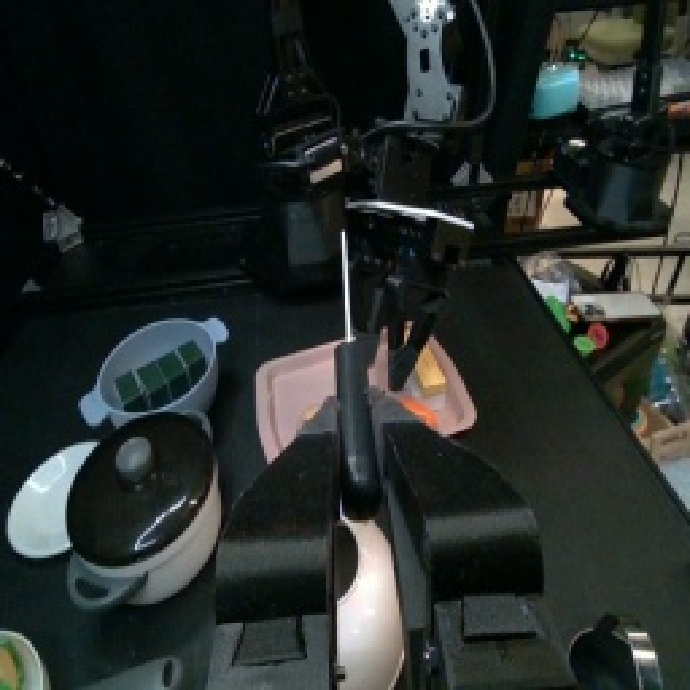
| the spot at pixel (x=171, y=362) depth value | 48 cm |
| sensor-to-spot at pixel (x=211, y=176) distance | 79 cm |
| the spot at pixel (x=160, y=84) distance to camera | 71 cm |
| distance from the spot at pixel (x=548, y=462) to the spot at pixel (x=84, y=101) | 83 cm |
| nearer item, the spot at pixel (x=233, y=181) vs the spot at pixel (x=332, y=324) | The spot at pixel (x=332, y=324) |
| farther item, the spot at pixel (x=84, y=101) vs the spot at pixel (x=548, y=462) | The spot at pixel (x=84, y=101) |
